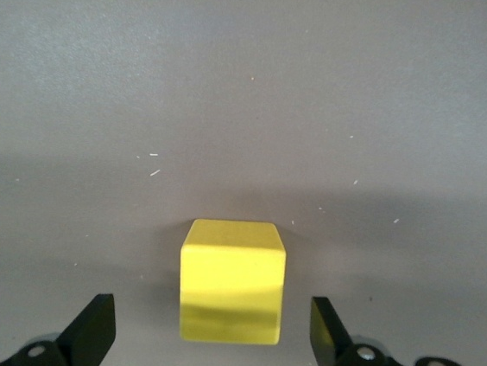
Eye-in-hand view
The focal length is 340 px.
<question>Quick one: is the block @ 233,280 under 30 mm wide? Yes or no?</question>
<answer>No.</answer>
